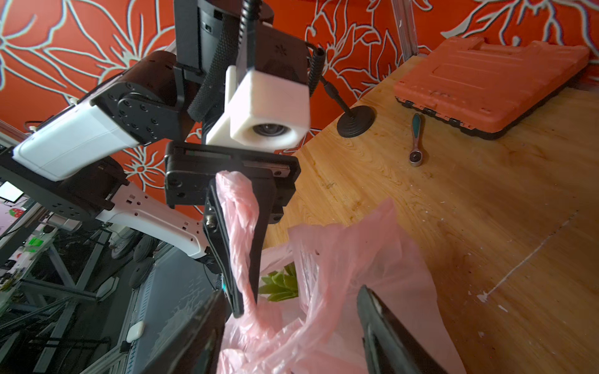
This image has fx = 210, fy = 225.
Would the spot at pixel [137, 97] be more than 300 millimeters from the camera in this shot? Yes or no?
No.

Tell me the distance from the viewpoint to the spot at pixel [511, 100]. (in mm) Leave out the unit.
370

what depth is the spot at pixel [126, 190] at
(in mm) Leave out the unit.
367

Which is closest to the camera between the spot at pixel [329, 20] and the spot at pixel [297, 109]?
spot at pixel [297, 109]

